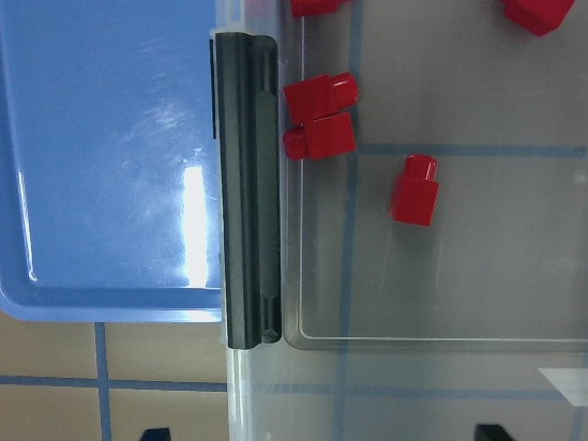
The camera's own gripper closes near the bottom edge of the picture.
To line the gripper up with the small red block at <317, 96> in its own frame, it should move 0.6 inches to the right and 6.3 inches up.
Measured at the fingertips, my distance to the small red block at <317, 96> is 11.9 inches.
